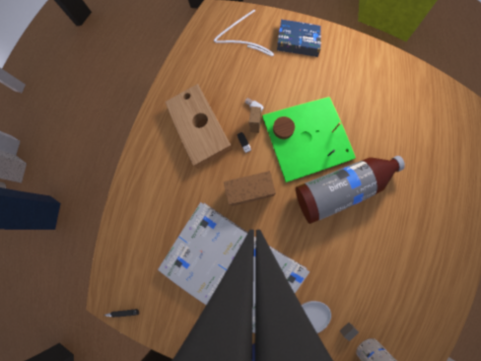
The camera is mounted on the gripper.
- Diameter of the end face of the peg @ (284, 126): 4.1 cm
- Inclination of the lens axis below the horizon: 81°
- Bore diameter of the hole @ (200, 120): 3.1 cm
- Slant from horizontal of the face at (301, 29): 0°
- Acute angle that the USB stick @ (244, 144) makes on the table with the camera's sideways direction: 65°
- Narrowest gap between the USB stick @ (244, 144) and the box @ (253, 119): 1.3 cm
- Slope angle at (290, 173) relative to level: 1°
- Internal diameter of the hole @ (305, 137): 2.4 cm
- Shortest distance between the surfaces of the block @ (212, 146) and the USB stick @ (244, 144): 1.8 cm
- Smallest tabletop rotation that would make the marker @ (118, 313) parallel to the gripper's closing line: 20°
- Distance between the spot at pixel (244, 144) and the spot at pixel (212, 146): 6.1 cm
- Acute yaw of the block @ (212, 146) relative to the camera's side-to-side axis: 62°
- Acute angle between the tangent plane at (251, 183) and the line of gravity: 90°
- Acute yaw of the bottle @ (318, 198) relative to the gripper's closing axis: 21°
